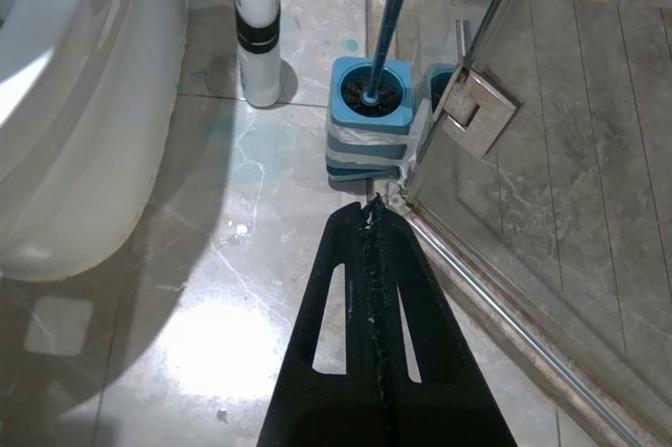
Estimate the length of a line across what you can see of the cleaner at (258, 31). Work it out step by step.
Actual span ≈ 5.7 cm
Endpoints: (236, 32), (280, 31)
Span in pixels = √((280 − 236)² + (32 − 31)²) = 44 px
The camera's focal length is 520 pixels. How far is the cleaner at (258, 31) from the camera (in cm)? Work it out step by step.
Depth = focal length × actual span / span in pixels = 520 × 5.7 / 44 = 67.4 cm
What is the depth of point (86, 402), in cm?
66.2
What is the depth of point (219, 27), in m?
0.868
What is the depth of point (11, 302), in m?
0.704
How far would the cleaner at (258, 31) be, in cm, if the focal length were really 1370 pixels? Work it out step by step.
Depth = focal length × actual span / span in pixels = 1370 × 5.7 / 44 = 177.5 cm
